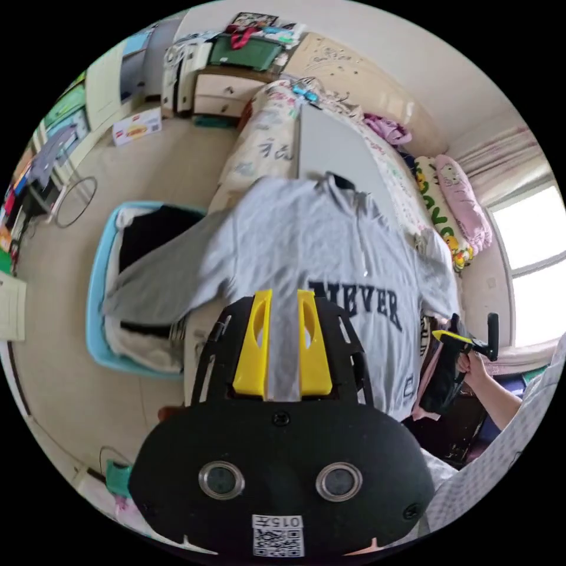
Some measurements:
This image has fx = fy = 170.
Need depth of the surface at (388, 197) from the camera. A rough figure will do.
around 20 inches
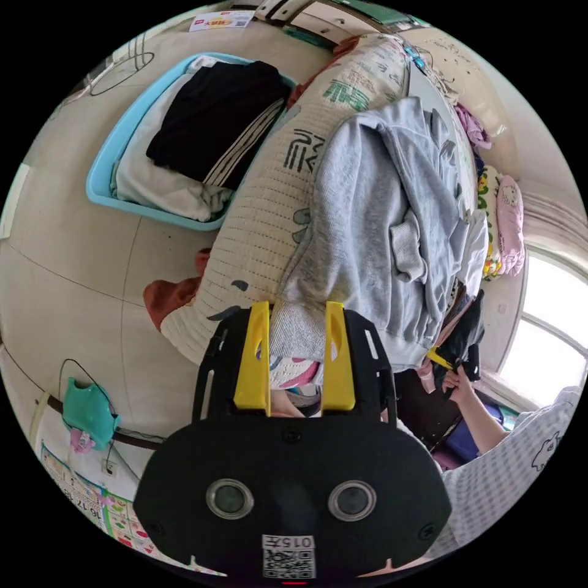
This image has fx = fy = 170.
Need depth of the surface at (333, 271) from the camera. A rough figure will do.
around 5 inches
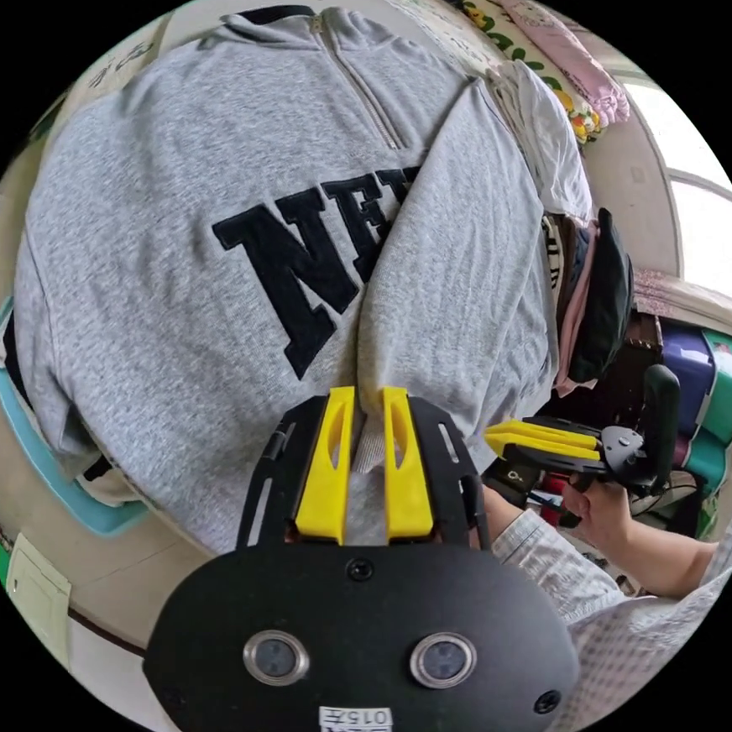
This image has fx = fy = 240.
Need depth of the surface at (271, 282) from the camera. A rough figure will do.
around 5 inches
